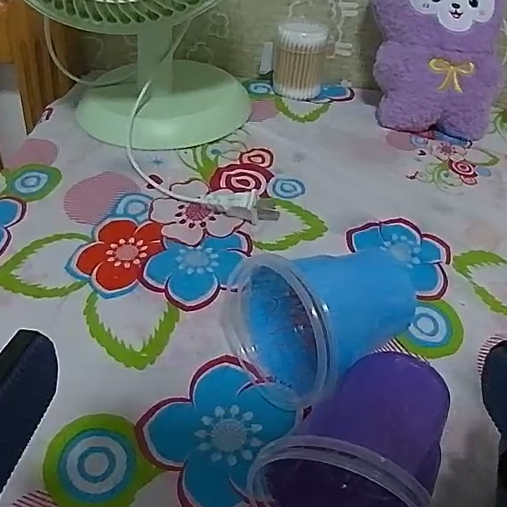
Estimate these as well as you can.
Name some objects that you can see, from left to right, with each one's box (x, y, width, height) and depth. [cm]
- blue plastic cup: [224, 249, 193, 159]; 26.1 cm
- cotton swab container: [273, 20, 56, 80]; 51.7 cm

